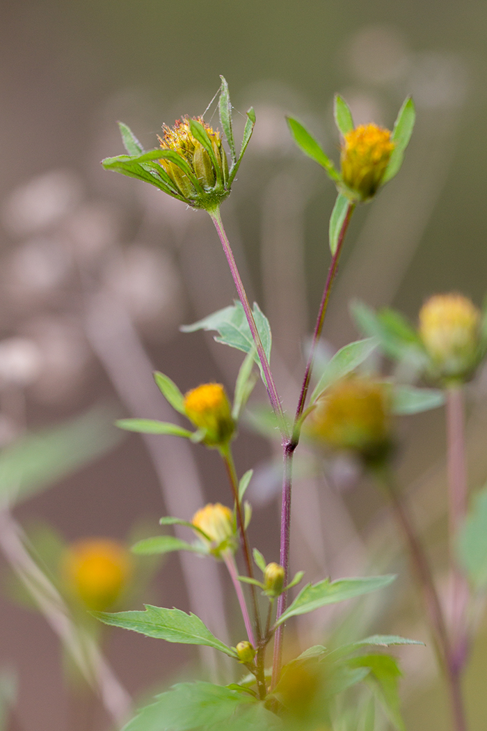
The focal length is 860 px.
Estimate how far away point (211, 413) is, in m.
0.161
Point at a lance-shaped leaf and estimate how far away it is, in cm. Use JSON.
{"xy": [167, 626], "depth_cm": 14.6}
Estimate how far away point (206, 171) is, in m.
0.146
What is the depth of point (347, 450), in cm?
19.0
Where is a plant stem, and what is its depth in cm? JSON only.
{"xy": [293, 443], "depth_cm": 13.7}
